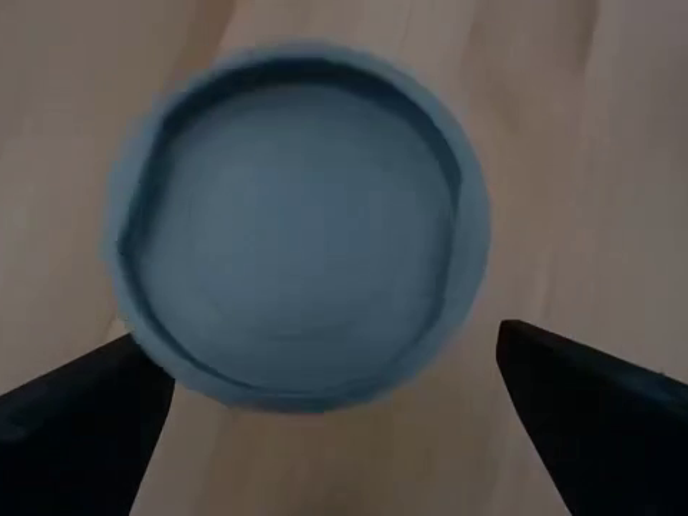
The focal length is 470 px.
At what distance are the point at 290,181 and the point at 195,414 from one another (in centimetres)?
9.6

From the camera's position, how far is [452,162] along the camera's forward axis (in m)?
0.084

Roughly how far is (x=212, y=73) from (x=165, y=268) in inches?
1.48

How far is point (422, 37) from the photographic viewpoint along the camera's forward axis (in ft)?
0.603

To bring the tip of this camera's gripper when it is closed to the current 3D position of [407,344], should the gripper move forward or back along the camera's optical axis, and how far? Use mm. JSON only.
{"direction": "back", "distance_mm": 29}

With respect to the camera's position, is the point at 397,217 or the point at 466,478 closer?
the point at 397,217

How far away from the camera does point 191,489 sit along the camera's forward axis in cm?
14.2

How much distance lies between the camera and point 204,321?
0.079 m

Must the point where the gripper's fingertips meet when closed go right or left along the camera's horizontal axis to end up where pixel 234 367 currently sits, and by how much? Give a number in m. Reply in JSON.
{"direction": "left", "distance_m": 0.019}

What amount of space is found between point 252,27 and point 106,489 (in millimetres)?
166

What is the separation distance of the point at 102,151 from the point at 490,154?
0.467 feet

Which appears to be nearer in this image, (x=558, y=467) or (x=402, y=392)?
(x=558, y=467)

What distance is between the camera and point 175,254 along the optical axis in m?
0.082

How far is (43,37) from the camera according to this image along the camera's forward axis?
0.556 feet

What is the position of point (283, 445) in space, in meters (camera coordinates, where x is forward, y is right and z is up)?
(0.148, -0.020, -0.060)

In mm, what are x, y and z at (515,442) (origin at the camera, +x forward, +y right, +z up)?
(155, 55, -60)

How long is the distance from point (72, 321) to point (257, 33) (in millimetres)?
127

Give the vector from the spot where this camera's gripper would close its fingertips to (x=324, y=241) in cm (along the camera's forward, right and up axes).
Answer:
(-2.3, -0.4, 2.3)

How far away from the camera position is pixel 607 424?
7.8 cm

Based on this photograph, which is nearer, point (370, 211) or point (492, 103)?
point (370, 211)

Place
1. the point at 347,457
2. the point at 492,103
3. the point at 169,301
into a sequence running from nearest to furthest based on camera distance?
the point at 169,301 < the point at 347,457 < the point at 492,103

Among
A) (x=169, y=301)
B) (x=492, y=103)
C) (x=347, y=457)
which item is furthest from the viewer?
(x=492, y=103)

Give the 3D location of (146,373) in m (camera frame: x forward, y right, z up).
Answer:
(0.083, -0.037, -0.021)

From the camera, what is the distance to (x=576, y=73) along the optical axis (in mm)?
186

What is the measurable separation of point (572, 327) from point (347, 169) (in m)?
0.116

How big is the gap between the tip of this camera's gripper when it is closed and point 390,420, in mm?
56

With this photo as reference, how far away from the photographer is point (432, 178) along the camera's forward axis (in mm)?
87
